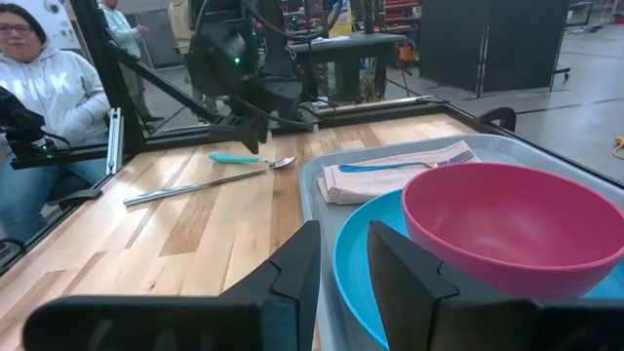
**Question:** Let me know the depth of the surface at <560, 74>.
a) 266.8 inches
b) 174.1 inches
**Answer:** b

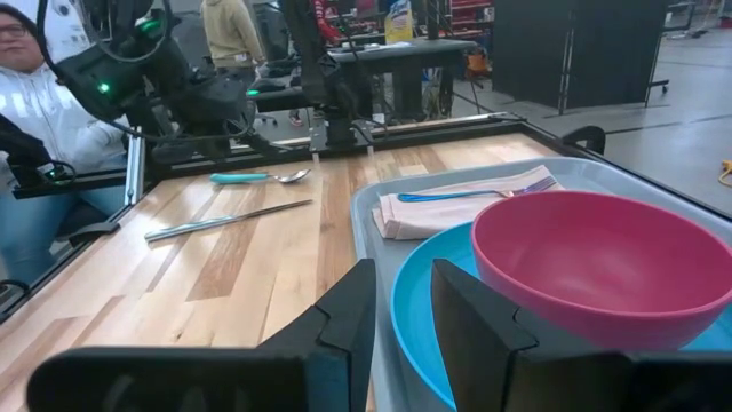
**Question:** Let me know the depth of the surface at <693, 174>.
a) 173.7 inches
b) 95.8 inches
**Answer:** b

